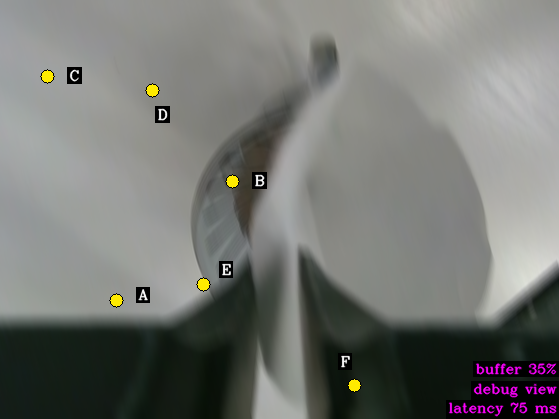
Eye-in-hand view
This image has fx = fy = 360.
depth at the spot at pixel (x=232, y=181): 16 centimeters
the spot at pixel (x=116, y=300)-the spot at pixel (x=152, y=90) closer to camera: the spot at pixel (x=152, y=90)
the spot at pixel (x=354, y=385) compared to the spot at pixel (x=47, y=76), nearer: the spot at pixel (x=354, y=385)
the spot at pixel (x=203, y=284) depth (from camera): 35 centimeters
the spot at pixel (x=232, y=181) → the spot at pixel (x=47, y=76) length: 24 centimeters
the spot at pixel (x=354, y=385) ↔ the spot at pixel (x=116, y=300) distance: 38 centimeters
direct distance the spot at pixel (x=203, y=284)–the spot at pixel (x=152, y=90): 18 centimeters
